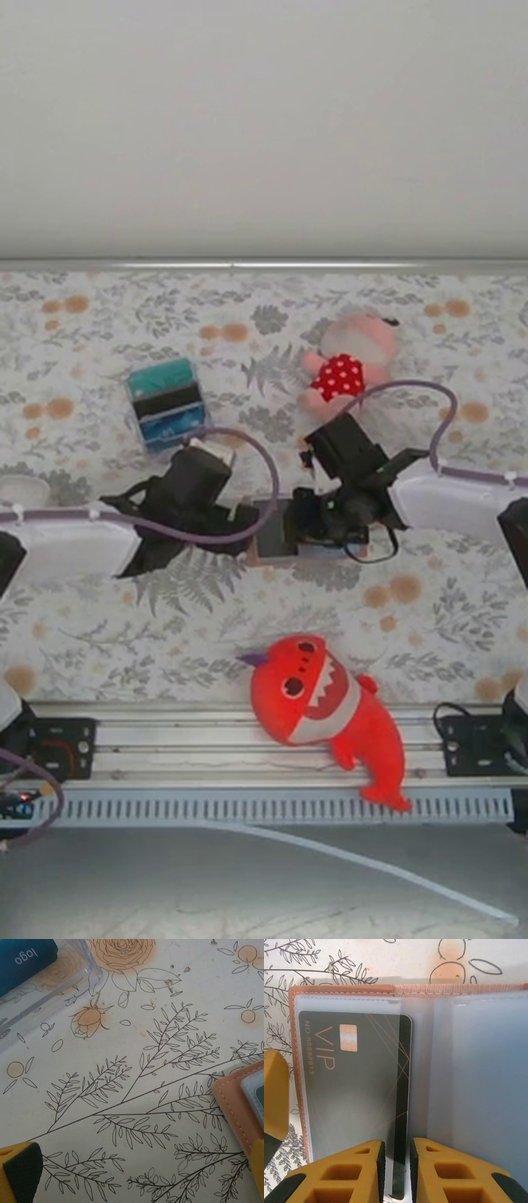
Q: Find the distance between the flower-printed tablecloth at (148,1049) and the camera.
[a] 11.8 centimeters
[b] 22.2 centimeters
A: a
Q: depth check: the spot at (157,948) beyond the spot at (161,1193)?
[a] No
[b] Yes
A: b
Q: Could you check which is nearer to the camera, the spot at (107,991) or the card holder at (233,1104)?
[a] the spot at (107,991)
[b] the card holder at (233,1104)
A: b
